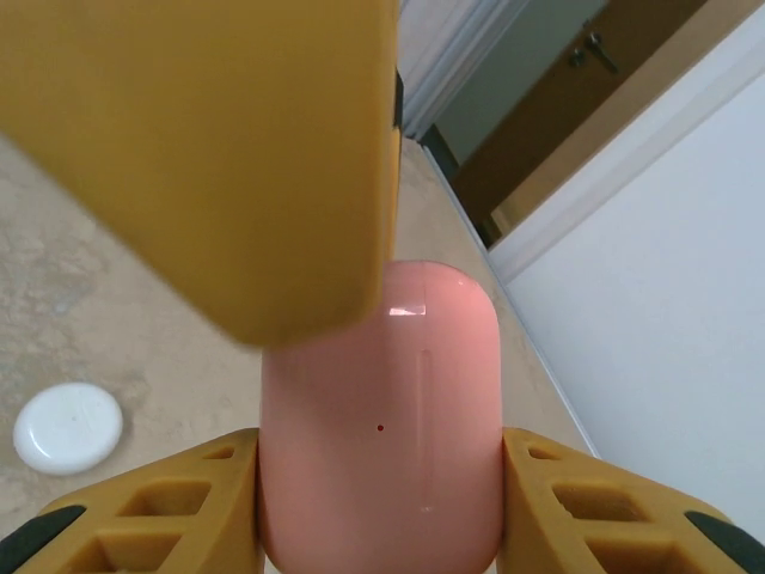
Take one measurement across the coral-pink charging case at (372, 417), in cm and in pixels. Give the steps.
True span ≈ 4.2 cm
Edges: (262, 417), (500, 417)
Span in the image = 500 − 262 = 238 px
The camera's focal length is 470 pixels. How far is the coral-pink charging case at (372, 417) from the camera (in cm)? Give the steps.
Depth = focal length × true span / span in the image = 470 × 4.2 / 238 = 8.3 cm
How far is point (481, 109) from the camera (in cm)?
274.6
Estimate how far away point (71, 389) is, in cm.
26.1
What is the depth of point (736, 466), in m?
0.505
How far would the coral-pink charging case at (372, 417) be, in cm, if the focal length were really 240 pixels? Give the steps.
Depth = focal length × true span / span in the image = 240 × 4.2 / 238 = 4.2 cm
